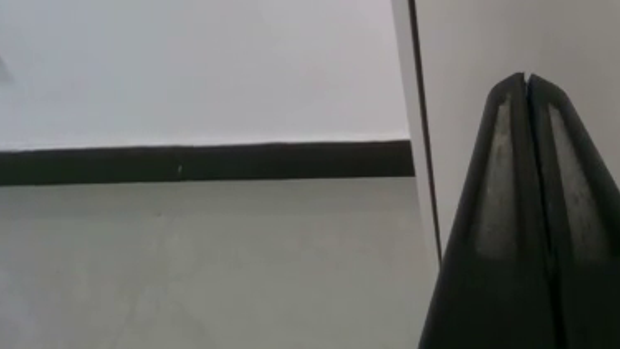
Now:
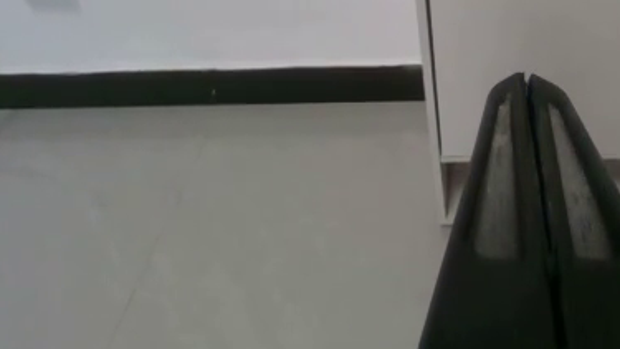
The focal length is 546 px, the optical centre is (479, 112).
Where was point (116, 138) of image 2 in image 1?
[64, 225]
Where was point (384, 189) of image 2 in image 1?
[374, 297]
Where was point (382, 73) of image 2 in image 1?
[374, 150]
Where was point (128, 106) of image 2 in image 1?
[81, 184]
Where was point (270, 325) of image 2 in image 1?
out of view
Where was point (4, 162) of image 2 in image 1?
out of view
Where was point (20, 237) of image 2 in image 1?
out of view
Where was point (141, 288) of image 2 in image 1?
out of view
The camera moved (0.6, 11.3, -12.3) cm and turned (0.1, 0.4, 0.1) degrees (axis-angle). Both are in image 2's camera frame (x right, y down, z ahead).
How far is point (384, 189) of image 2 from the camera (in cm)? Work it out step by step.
Same point in image 1: (374, 297)
Lens distortion: small
Corrected for the turn = (374, 297) rotated by (-0.1, -0.4, -0.1) degrees = (370, 299)
Disparity in y = 299 − 189 = 110 px
Pixels from centre = 299 − 112 = 187 px
Depth = (focal length × move down − pixels from centre × move ahead) ÷ disparity = (546 × 11.3 − 187 × (-12.3)) ÷ 110 = (6169.8 − (-2300.1)) ÷ 110 = 8469.9 ÷ 110 = 77.0 cm
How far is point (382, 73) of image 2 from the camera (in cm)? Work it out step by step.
Same point in image 1: (374, 150)
Lens distortion: small
Corrected for the turn = (374, 150) rotated by (-0.1, -0.4, -0.1) degrees = (370, 151)
Disparity in y = 151 − 73 = 78 px
Pixels from centre = 151 − 112 = 39 px
Depth = (focal length × move down − pixels from centre × move ahead) ÷ disparity = (546 × 11.3 − 39 × (-12.3)) ÷ 78 = (6169.8 − (-479.7)) ÷ 78 = 6649.5 ÷ 78 = 85.2 cm
